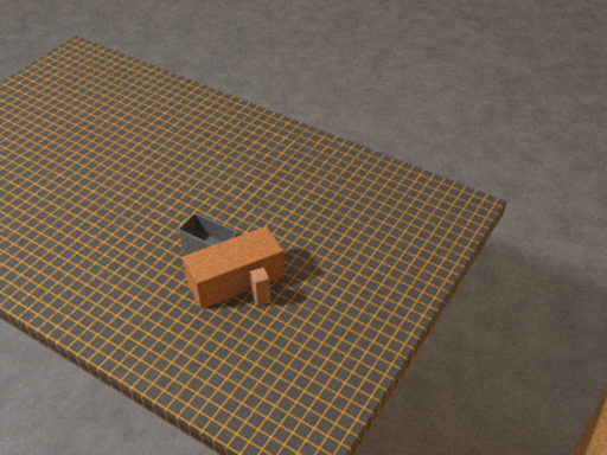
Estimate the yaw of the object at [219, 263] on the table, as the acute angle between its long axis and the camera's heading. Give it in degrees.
Approximately 63 deg.
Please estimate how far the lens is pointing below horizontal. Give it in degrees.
Approximately 46 deg.
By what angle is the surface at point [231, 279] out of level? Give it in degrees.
Approximately 90 deg.
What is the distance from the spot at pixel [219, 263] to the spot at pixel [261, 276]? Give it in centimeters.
Approximately 6 cm.
